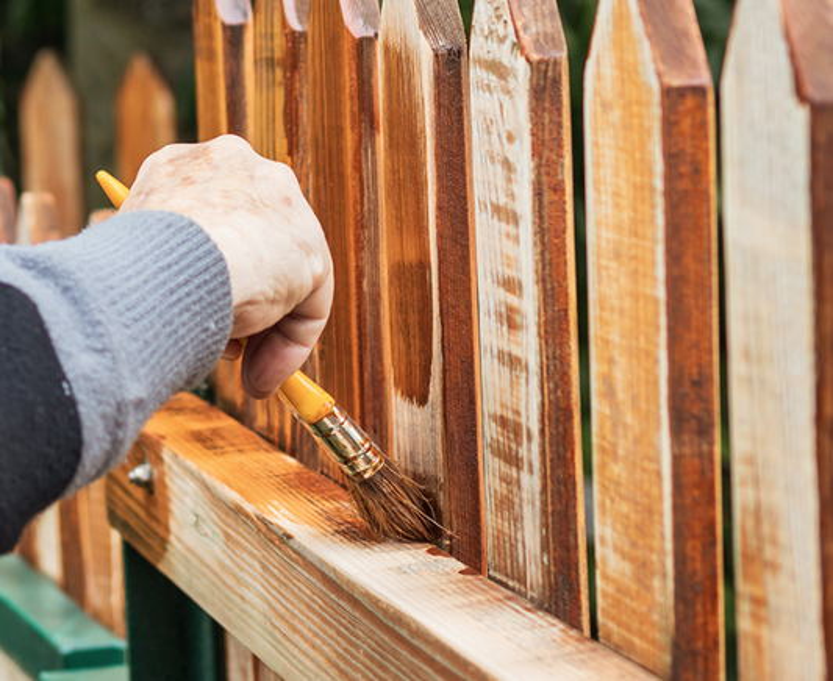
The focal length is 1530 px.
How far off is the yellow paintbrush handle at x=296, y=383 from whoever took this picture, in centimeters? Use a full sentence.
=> Measured from the camera, the yellow paintbrush handle at x=296, y=383 is 65.7 cm away.
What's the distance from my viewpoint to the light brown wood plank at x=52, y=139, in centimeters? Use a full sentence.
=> Seen from the camera, the light brown wood plank at x=52, y=139 lies at a depth of 158.9 cm.
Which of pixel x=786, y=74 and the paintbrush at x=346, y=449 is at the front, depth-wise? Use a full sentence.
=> Of pixel x=786, y=74 and the paintbrush at x=346, y=449, the camera is closer to pixel x=786, y=74.
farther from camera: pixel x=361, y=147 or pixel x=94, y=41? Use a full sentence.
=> Of pixel x=361, y=147 and pixel x=94, y=41, the one sitting further away is pixel x=94, y=41.
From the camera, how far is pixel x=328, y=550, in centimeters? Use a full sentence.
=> Pixel x=328, y=550 is at a depth of 65.6 cm.
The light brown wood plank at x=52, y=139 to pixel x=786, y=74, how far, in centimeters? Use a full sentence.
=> Measured point to point, the light brown wood plank at x=52, y=139 and pixel x=786, y=74 are 121.3 cm apart.
